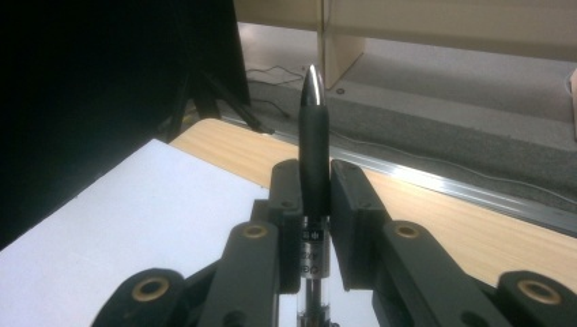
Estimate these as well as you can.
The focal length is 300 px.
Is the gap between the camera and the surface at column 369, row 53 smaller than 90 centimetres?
no

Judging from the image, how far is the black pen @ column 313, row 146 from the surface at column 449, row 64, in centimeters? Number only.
212

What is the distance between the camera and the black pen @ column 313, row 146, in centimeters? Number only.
9

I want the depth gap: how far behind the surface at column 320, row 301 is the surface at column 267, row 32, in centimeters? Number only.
242

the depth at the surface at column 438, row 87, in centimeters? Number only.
168

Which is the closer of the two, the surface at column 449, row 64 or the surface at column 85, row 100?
surface at column 85, row 100

